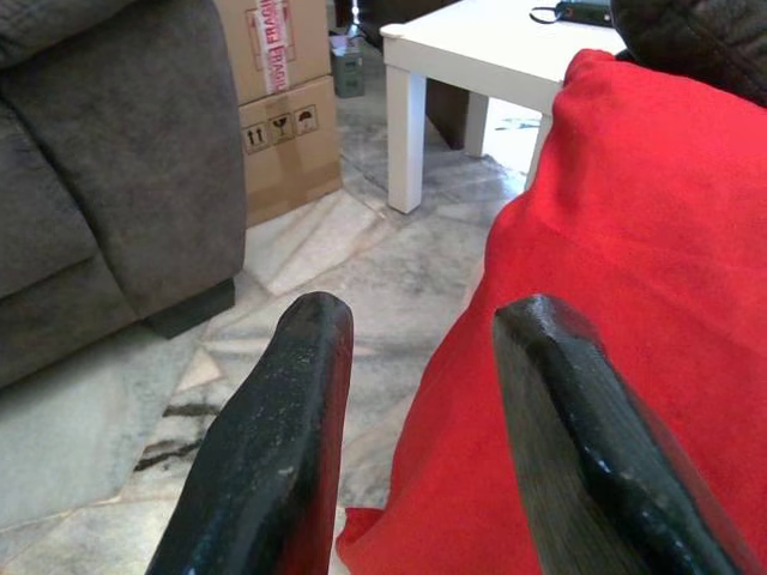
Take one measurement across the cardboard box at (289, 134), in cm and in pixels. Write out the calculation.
Real span ≈ 22.1 cm
Endpoints: (286, 92), (295, 208)
Span in the image = sqrt((295 - 286)^2 + (208 - 92)^2) = 116 px
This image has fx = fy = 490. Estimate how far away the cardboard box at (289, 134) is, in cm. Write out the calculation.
Distance from the camera = focal length * real span / span in the image = 490 * 22.1 / 116 = 93.4 cm
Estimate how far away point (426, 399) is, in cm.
36.7
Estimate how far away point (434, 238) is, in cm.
91.6
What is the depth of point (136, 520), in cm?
56.7
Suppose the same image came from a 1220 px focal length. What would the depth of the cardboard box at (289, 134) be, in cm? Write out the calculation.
Distance from the camera = focal length * real span / span in the image = 1220 * 22.1 / 116 = 232.4 cm
